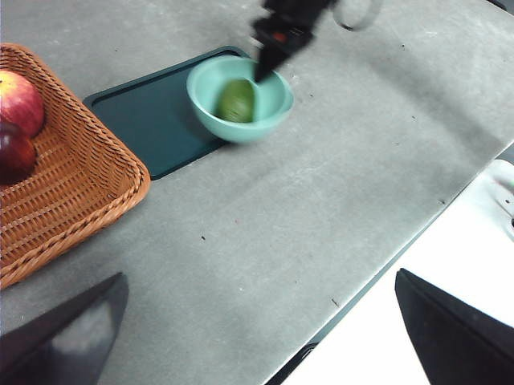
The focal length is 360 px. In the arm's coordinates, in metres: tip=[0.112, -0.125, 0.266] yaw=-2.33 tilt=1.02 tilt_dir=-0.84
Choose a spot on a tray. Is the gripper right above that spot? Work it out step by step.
Tray: pixel (153, 128)
Spot straight below the gripper: below the picture
Error right in the picture ≈ -0.119 m
Error up in the picture ≈ 0.314 m
Picture right, in the arm's axes = (cos(yaw), sin(yaw)) = (cos(-2.33), sin(-2.33)) = (-0.688, -0.725)
Picture up, in the arm's axes = (-sin(yaw), cos(yaw)) = (0.725, -0.688)
Move = error right * picture right + error up * picture up = -0.119 * (-0.688, -0.725) + 0.314 * (0.725, -0.688) = (0.310, -0.130) m
New position = tip + move = (0.112, -0.125) + (0.310, -0.130) = (0.422, -0.255) m
Length of the move = sqrt(0.310^2 + (-0.130)^2) = 0.336 m
Lined up (within 0.02 m)? 0.336 >= 0.02, so no
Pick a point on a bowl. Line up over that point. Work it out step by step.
Bowl: pixel (240, 128)
Spot straight below the gripper: below the picture
Error right in the picture ≈ -0.005 m
Error up in the picture ≈ 0.287 m
Picture right, in the arm's axes = (cos(yaw), sin(yaw)) = (cos(-2.33), sin(-2.33)) = (-0.688, -0.725)
Picture up, in the arm's axes = (-sin(yaw), cos(yaw)) = (0.725, -0.688)
Move = error right * picture right + error up * picture up = -0.005 * (-0.688, -0.725) + 0.287 * (0.725, -0.688) = (0.212, -0.194) m
New position = tip + move = (0.112, -0.125) + (0.212, -0.194) = (0.324, -0.319) m
Length of the move = sqrt(0.212^2 + (-0.194)^2) = 0.287 m
Already lined up (within 0.02 m)? 0.287 >= 0.02, so no
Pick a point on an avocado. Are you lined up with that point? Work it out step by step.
Avocado: pixel (237, 100)
Spot straight below the gripper: below the picture
Error right in the picture ≈ -0.012 m
Error up in the picture ≈ 0.336 m
Picture right, in the arm's axes = (cos(yaw), sin(yaw)) = (cos(-2.33), sin(-2.33)) = (-0.688, -0.725)
Picture up, in the arm's axes = (-sin(yaw), cos(yaw)) = (0.725, -0.688)
Move = error right * picture right + error up * picture up = -0.012 * (-0.688, -0.725) + 0.336 * (0.725, -0.688) = (0.252, -0.222) m
New position = tip + move = (0.112, -0.125) + (0.252, -0.222) = (0.364, -0.347) m
Length of the move = sqrt(0.252^2 + (-0.222)^2) = 0.336 m
Lined up (within 0.02 m)? 0.336 >= 0.02, so no
